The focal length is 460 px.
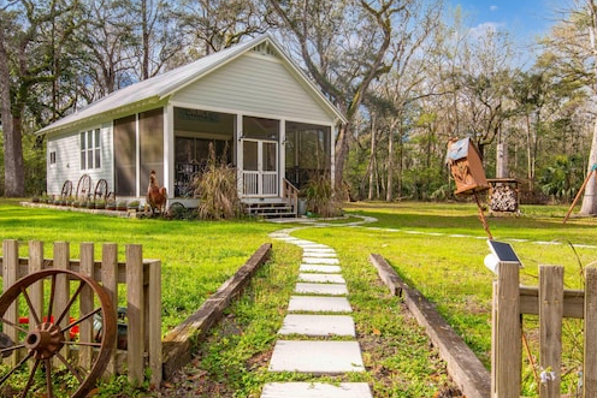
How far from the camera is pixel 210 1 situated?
24.8 metres

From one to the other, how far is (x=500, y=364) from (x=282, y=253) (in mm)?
5055

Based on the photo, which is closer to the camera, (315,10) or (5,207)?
(5,207)

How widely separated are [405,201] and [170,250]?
81.3ft

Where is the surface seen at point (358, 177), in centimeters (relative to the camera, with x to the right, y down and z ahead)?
(441, -159, 3384)

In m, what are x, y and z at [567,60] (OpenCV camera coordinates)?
(13.94, -7.17, 23.54)

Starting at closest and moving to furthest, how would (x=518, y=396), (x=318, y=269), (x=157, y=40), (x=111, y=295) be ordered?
(x=518, y=396), (x=111, y=295), (x=318, y=269), (x=157, y=40)

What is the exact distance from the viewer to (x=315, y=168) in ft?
51.7

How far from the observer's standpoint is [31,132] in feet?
101

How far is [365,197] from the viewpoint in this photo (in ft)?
108

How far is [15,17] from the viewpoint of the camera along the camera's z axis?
23488 millimetres

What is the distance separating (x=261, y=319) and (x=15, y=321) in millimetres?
1598

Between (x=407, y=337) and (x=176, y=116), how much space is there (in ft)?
44.8

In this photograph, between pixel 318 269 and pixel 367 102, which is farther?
pixel 367 102

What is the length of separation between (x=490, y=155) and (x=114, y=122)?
84.1ft

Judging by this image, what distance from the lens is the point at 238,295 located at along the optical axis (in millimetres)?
4098

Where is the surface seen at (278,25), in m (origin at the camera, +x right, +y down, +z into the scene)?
(-1.04, -9.21, 24.68)

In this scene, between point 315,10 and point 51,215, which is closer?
point 51,215

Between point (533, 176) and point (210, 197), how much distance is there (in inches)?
1037

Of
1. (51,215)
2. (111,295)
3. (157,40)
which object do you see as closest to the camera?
(111,295)

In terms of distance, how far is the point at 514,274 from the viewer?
177cm

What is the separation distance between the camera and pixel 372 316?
11.7ft

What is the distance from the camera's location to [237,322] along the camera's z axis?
3.42 metres
